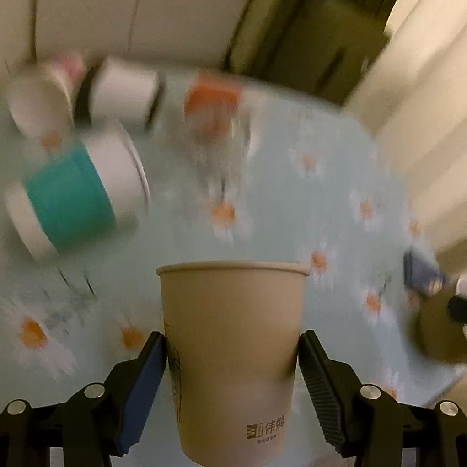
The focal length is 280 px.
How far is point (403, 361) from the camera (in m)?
0.249
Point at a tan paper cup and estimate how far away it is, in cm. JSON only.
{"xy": [232, 316], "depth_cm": 9.6}
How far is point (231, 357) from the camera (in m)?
0.095
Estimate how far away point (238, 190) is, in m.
0.273
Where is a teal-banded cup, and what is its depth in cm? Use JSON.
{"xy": [94, 188], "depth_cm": 15.5}
